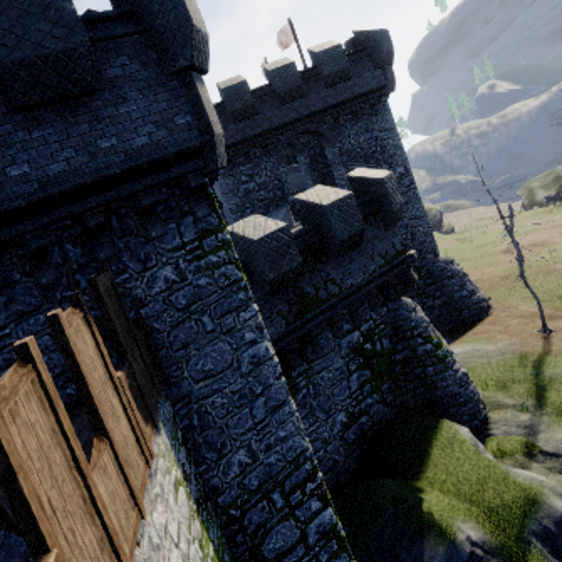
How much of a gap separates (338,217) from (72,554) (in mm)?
14629

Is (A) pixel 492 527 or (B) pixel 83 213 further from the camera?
(A) pixel 492 527

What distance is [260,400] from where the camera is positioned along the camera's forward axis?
10.5 metres

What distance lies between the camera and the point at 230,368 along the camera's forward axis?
33.2 feet

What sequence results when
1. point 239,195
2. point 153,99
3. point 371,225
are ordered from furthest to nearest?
point 239,195 > point 371,225 > point 153,99

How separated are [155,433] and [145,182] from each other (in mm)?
4007

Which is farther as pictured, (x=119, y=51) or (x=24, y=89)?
(x=119, y=51)

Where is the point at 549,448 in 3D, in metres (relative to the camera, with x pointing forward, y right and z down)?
(19.11, 8.49, 5.27)

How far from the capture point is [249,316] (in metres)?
10.4

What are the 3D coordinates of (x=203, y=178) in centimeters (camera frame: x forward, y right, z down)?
(988, -149, -196)

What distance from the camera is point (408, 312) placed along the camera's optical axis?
20.5 m

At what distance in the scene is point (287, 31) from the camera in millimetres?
36223

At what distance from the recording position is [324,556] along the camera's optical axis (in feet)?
37.3

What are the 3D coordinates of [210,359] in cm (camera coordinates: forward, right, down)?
(986, -134, 139)

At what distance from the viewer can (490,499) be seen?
16404 millimetres

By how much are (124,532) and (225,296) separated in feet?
18.6

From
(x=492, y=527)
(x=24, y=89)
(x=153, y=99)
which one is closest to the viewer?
(x=24, y=89)

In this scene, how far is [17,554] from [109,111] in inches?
318

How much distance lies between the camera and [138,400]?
6.99 metres

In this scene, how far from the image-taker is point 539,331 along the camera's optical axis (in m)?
25.7

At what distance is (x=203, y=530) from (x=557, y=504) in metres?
11.9

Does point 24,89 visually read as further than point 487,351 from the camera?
No

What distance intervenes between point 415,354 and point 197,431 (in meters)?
12.6
